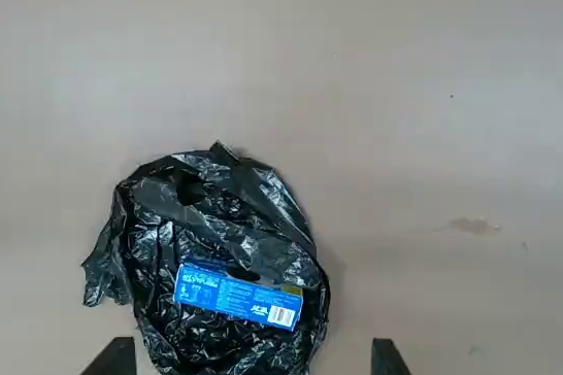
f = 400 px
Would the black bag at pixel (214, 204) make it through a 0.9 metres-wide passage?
Yes.

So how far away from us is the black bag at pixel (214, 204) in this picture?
That's 19.9 inches.

